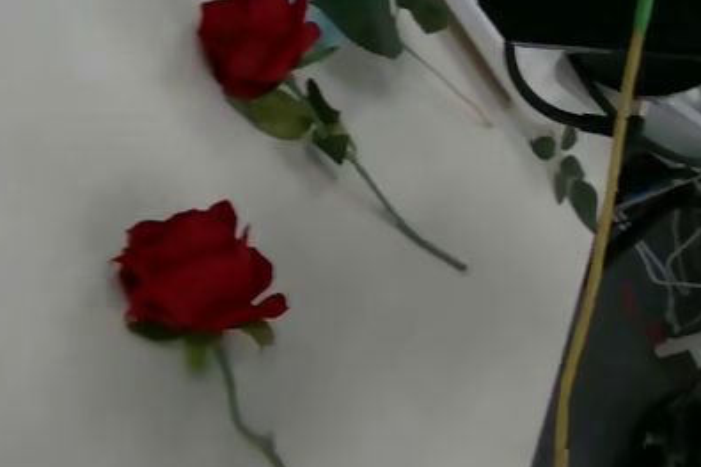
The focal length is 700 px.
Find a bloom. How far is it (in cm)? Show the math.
Position in the image: (252, 41)
Edge pixels: (209, 63), (305, 7)
Span in pixels = sqrt((305 - 209)**2 + (63 - 7)**2) = 111 px
Real span ~ 7.7 cm
Distance = focal length * real span / span in pixels = 700 * 7.7 / 111 = 48.6 cm
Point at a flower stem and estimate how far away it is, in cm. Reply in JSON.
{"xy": [267, 446], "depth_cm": 40.7}
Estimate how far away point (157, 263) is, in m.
0.336
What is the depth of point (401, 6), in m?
0.693
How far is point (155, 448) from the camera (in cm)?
35.7
